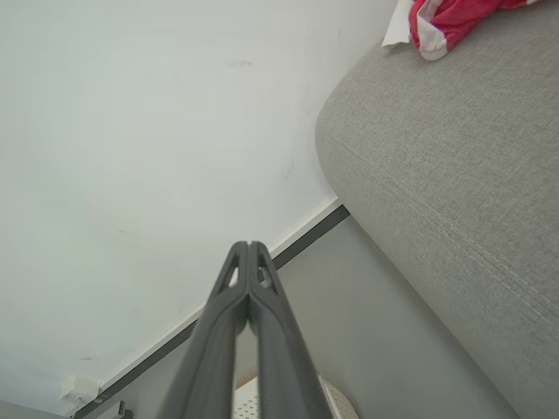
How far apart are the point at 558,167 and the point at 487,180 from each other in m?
0.036

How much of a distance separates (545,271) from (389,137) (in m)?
0.171

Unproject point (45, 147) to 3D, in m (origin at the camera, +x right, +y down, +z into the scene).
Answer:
(-0.440, -0.119, 0.494)

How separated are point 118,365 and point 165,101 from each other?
2.790ft

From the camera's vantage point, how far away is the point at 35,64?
43.2cm

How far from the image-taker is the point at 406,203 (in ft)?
0.826

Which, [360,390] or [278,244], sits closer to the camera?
[360,390]

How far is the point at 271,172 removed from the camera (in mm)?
636

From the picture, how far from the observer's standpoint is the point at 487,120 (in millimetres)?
213

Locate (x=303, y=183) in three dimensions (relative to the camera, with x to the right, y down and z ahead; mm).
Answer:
(52, -59, 669)

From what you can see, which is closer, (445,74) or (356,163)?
(445,74)

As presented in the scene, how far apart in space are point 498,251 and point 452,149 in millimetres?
86

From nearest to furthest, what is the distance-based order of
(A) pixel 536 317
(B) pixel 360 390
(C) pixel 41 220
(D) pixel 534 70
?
(A) pixel 536 317 → (D) pixel 534 70 → (B) pixel 360 390 → (C) pixel 41 220

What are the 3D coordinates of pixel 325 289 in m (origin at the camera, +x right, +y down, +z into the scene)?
(0.104, 0.185, 0.653)

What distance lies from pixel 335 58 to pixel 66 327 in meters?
0.952

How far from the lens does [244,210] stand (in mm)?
669

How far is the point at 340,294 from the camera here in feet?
2.033

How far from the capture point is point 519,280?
0.167 m

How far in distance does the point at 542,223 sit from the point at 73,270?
2.675 feet

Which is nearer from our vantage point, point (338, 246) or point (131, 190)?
point (131, 190)

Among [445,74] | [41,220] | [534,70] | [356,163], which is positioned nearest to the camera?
[534,70]

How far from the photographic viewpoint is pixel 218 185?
24.42 inches

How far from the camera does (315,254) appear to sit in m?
0.739
